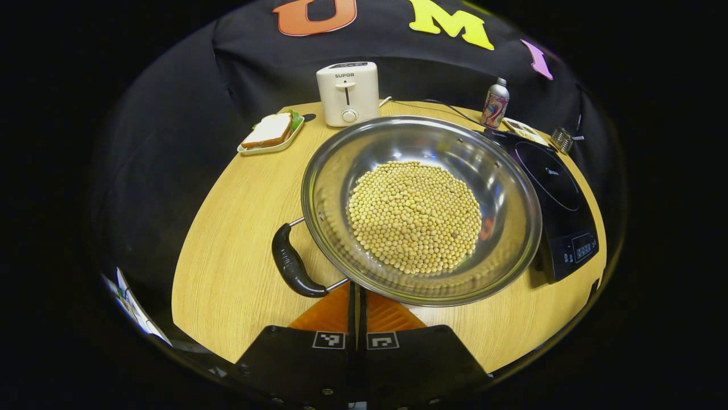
the bottle at pixel (495, 102) / the white toaster at pixel (348, 93) distance (millimeters): 373
farther item, the steel pot at pixel (500, 188) vs the small plate at pixel (285, 144): small plate
the round wooden table at pixel (227, 250) ↔ pixel (484, 318) distance (millimeters): 352
range to the bottle at pixel (495, 102) (millimeters): 298
